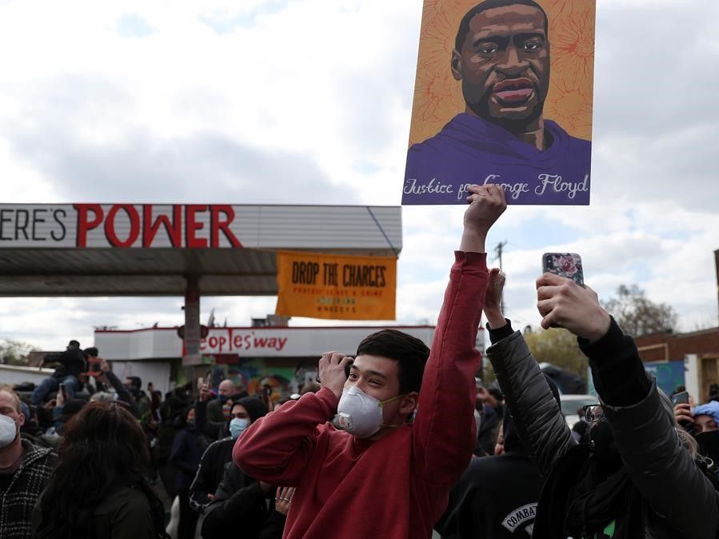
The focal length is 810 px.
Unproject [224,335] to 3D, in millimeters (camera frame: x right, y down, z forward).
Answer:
(-6044, 2953, 36185)

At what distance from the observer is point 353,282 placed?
1302cm

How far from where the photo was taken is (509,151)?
2799 millimetres

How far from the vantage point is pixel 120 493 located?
12.7 ft

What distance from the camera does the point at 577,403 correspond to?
51.7ft

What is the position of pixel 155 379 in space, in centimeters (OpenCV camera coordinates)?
(-994, 536, 3949)

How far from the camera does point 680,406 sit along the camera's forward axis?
4715mm

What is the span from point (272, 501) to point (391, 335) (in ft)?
7.18

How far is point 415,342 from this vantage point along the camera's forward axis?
2.76 m

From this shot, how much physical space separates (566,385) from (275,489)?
1340 cm

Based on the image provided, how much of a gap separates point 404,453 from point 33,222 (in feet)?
50.5

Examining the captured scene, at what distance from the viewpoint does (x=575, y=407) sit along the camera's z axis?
15.6 meters

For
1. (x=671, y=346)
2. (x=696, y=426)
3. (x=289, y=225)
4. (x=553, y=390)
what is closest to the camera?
(x=553, y=390)

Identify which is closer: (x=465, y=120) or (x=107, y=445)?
(x=465, y=120)

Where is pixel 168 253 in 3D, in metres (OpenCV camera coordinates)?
(-4.14, -0.34, 17.53)

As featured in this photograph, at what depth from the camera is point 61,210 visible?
644 inches

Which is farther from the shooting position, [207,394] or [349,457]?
[207,394]

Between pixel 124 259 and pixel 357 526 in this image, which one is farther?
pixel 124 259

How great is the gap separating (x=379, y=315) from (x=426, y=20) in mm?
10413

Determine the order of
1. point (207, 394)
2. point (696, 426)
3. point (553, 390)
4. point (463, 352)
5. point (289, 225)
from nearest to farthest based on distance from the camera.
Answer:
point (463, 352)
point (553, 390)
point (696, 426)
point (207, 394)
point (289, 225)

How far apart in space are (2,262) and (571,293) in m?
18.7

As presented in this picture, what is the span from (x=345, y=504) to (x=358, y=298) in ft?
34.8

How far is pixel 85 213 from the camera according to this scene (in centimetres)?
1636
